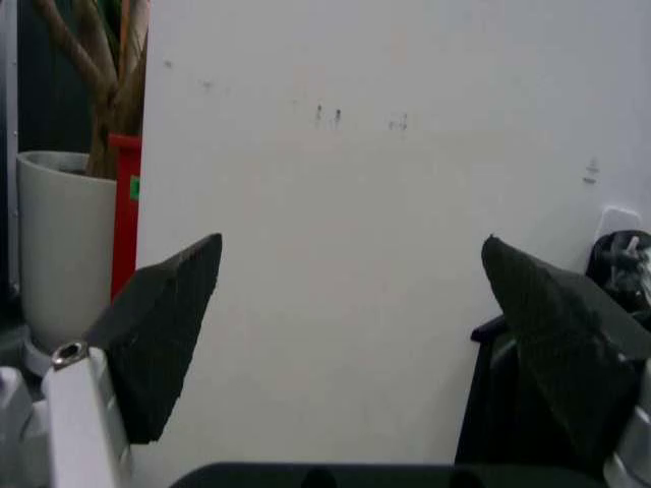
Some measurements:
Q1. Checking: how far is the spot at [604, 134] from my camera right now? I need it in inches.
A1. 18

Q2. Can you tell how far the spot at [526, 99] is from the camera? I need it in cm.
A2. 47

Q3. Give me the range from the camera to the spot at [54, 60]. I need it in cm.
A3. 104

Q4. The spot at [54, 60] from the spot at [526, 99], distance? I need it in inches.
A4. 52

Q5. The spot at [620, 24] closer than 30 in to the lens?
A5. yes

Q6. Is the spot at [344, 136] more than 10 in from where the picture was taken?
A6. yes

